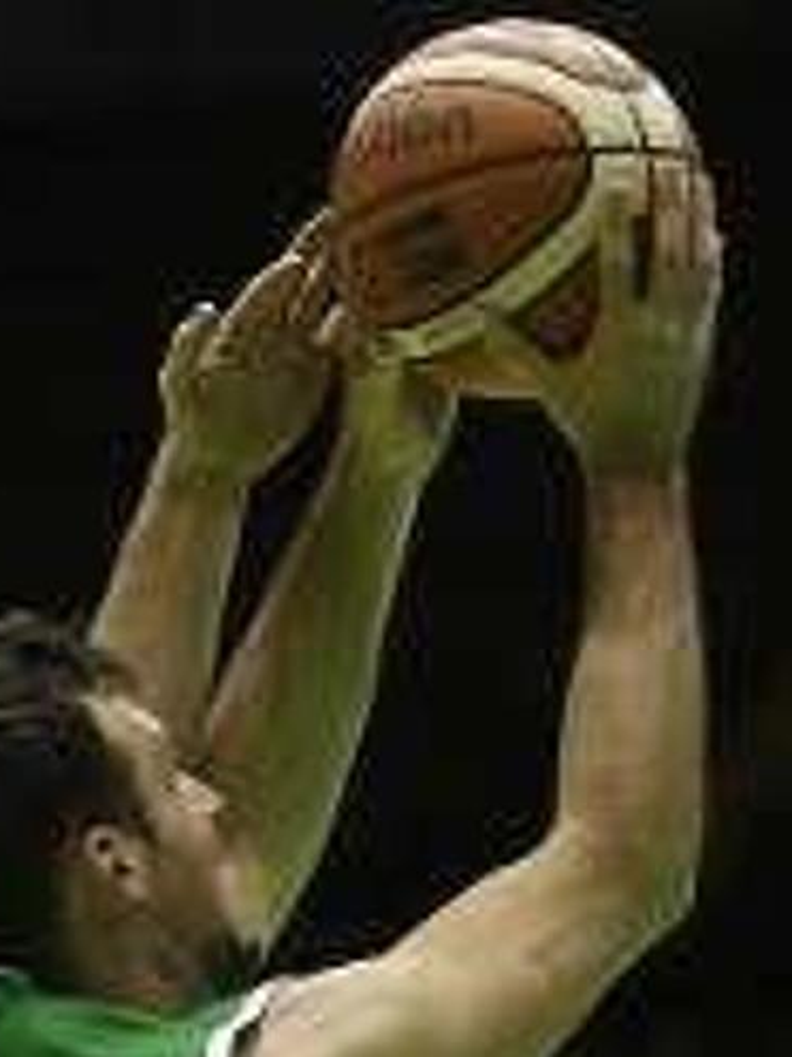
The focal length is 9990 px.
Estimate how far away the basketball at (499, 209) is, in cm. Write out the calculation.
Edge pixels: (325, 211), (715, 211)
True size ≈ 27.7 cm
Apparent size = 715 − 325 = 390 px
Distance from the camera = focal length × true size ÷ apparent size = 9990 × 27.7 ÷ 390 = 709.5 cm
